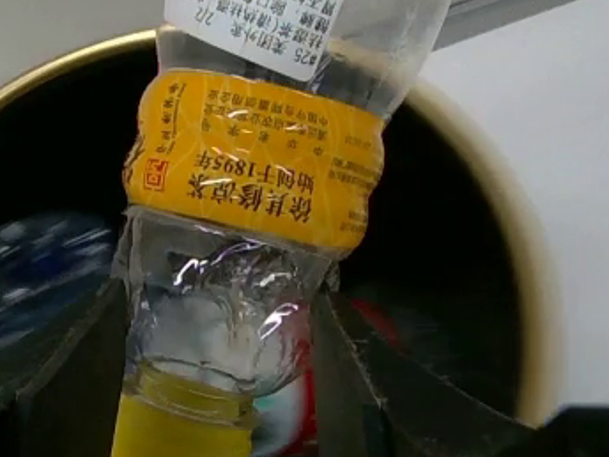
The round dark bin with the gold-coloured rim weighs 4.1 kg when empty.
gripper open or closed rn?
It's at least partly open, with the fingers apart on either side of the bottle.
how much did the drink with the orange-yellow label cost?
Can't tell what it cost from this photo.
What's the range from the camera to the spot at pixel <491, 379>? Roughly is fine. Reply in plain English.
It's roughly 22 cm from the lens.
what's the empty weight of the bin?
The bin weighs 4.1 kg empty.
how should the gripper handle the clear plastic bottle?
grip gently, thin plastic may crush
